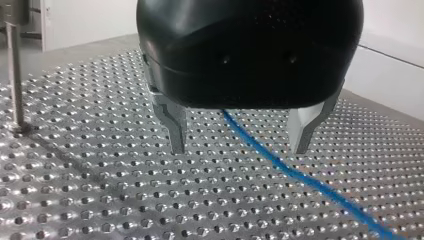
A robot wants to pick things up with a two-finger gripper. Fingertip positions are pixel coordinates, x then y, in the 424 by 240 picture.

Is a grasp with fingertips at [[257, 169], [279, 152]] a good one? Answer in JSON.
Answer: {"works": true}

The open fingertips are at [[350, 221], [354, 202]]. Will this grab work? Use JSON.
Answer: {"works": false, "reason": "slips"}

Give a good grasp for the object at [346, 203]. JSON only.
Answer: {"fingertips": [[264, 170], [282, 156]]}

